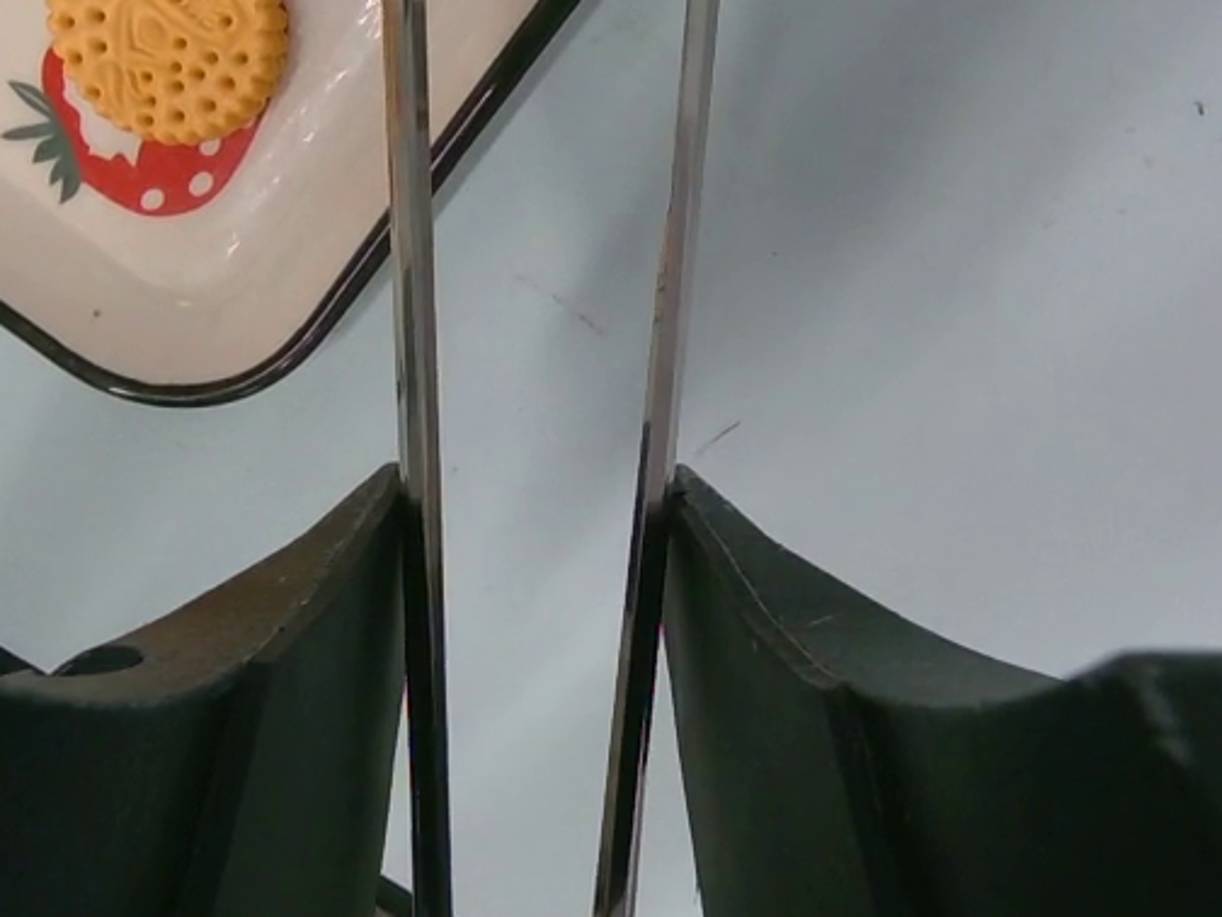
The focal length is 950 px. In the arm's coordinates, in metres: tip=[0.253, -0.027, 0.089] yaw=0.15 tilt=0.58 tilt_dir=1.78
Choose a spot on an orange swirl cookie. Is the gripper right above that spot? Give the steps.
Orange swirl cookie: at (168, 23)
Going straight down, the gripper lands at: (551, 348)
Offset right in the image: about -0.076 m
Offset up in the image: about 0.072 m
Image right, in the arm's axes = (cos(yaw), sin(yaw)) = (cos(0.15), sin(0.15)) = (0.989, 0.149)
Image up, in the arm's axes = (-sin(yaw), cos(yaw)) = (-0.149, 0.989)
Move = offset right * image right + offset up * image up = -0.076 * (0.989, 0.149) + 0.072 * (-0.149, 0.989) = (-0.086, 0.060) m
Target = tip + move = (0.253, -0.027) + (-0.086, 0.060) = (0.167, 0.033) m
Length of the move = sqrt((-0.086)^2 + 0.060^2) = 0.105 m
Lined up (within 0.02 m)? 0.105 >= 0.02, so no
